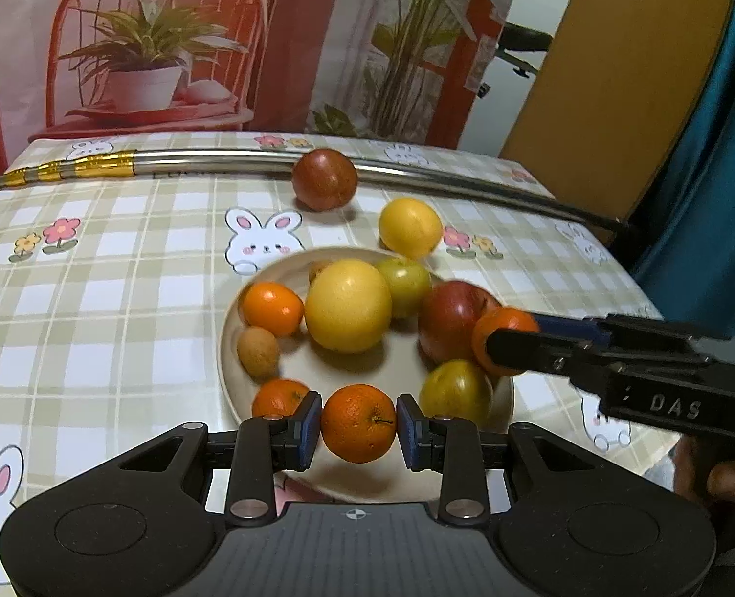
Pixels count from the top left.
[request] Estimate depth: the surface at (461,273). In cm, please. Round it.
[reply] 35 cm or so.
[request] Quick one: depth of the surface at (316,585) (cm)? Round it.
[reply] It's about 4 cm away.
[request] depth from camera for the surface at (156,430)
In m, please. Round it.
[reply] Approximately 0.17 m.
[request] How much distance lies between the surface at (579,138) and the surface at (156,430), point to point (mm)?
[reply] roughly 787 mm
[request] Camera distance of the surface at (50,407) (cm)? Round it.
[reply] I'd estimate 15 cm.
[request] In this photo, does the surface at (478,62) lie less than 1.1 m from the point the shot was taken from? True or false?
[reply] true
